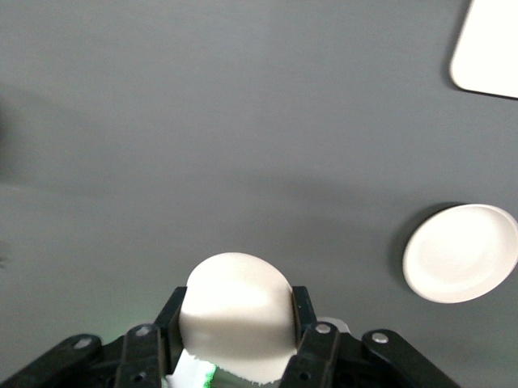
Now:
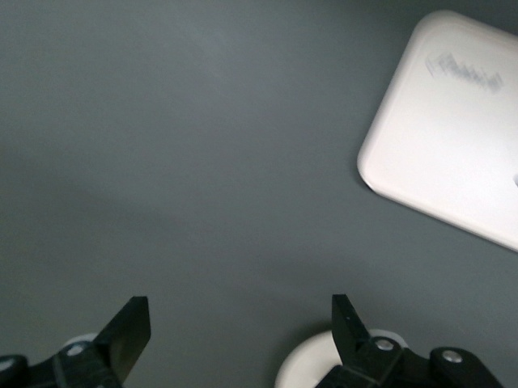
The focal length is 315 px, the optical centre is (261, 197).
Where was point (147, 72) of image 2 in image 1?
[248, 30]
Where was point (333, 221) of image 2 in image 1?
[431, 124]
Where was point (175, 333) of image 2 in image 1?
[312, 246]
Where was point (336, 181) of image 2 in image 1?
[430, 89]
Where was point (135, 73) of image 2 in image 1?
[237, 34]
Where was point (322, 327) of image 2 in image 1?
[429, 211]
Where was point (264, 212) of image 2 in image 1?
[371, 131]
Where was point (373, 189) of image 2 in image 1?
[463, 88]
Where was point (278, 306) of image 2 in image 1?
[392, 204]
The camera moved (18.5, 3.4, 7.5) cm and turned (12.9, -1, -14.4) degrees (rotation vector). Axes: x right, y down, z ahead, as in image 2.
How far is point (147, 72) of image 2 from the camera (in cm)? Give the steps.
Same point in image 1: (248, 30)
Lens distortion: small
With the camera's turn undone = (248, 30) rotated by (-12.9, 1, 14.4) degrees = (284, 114)
Shift in x = 284 - 147 = 137 px
Pixels from centre = 284 - 261 = 23 px
Depth = (focal length * move right - pixels from centre * move ahead) / shift = (315 * 18.5 - 23 * 7.5) / 137 = (5827.5 - 172.5) / 137 = 5655 / 137 = 41.3 cm
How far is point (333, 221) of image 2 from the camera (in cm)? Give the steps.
Same point in image 1: (431, 124)
Lens distortion: small
With the camera's turn undone = (431, 124) rotated by (-12.9, 1, 14.4) degrees = (440, 240)
Shift in x = 440 - 333 = 107 px
Pixels from centre = 440 - 261 = 179 px
Depth = (focal length * move right - pixels from centre * move ahead) / shift = (315 * 18.5 - 179 * 7.5) / 107 = (5827.5 - 1342.5) / 107 = 4485 / 107 = 41.9 cm
